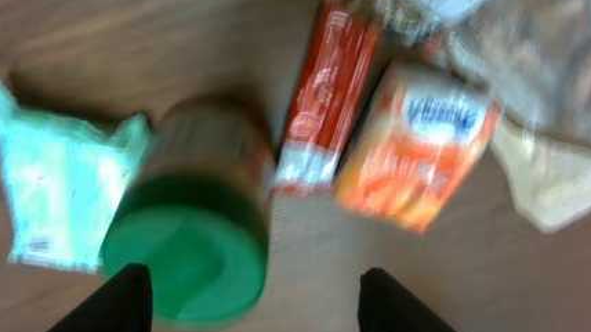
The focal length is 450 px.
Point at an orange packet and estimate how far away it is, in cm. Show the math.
Position in the image: (416, 147)
Opposite edges: (359, 123), (465, 176)
Size in the image = sqrt((465 - 359)^2 + (176 - 123)^2) = 119 px
Actual size ≈ 5.5 cm
Depth = focal length * actual size / size in the image = 450 * 5.5 / 119 = 20.8 cm
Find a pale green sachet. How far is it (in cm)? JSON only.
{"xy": [58, 173], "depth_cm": 22.7}
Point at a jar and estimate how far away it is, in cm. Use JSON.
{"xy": [188, 242], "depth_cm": 16.6}
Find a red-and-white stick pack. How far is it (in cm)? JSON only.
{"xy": [326, 100], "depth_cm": 21.3}
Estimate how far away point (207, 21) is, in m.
0.21
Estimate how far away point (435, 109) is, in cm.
19.2
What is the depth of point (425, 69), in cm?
19.9
